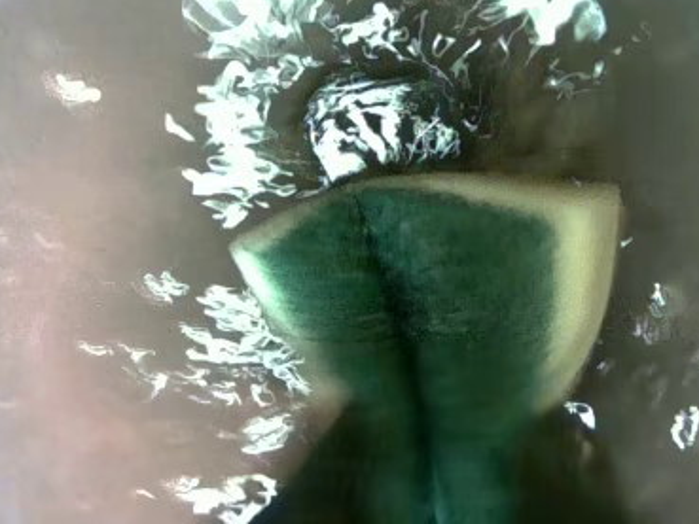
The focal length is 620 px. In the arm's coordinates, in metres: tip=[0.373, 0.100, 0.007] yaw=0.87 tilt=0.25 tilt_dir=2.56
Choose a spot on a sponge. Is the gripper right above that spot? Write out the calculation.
Sponge: at (429, 277)
Where the gripper would land: (432, 406)
Offset right in the image ≈ -0.001 m
Offset up in the image ≈ 0.021 m
Image right, in the arm's axes = (cos(yaw), sin(yaw)) = (cos(0.87), sin(0.87)) = (0.645, 0.764)
Image up, in the arm's axes = (-sin(yaw), cos(yaw)) = (-0.764, 0.645)
Move = offset right × image right + offset up × image up = -0.001 × (0.645, 0.764) + 0.021 × (-0.764, 0.645) = (-0.017, 0.013) m
New position = tip + move = (0.373, 0.100) + (-0.017, 0.013) = (0.356, 0.113) m
Length of the move = √((-0.017)² + 0.013²) = 0.021 m
Lined up (within 0.02 m)? 0.021 ≥ 0.02, so no
